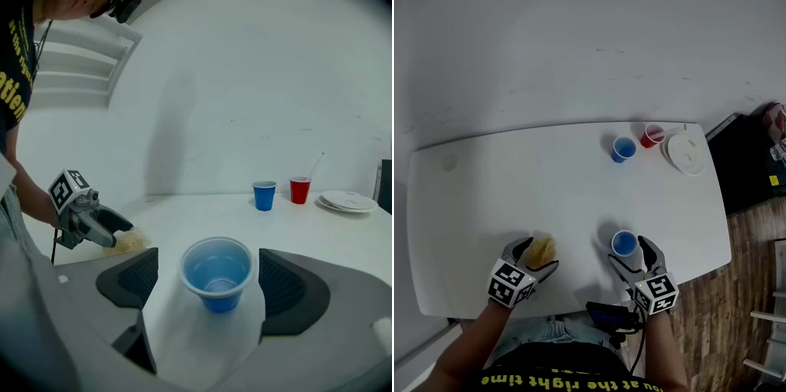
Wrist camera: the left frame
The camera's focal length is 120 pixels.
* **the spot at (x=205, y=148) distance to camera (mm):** 504
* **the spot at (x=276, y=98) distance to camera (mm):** 294
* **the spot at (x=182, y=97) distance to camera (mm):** 466
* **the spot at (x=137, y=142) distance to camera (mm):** 701
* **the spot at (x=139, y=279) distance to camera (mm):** 61
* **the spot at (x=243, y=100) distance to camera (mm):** 355
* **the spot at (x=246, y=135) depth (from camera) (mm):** 401
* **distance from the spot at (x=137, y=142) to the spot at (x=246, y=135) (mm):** 678
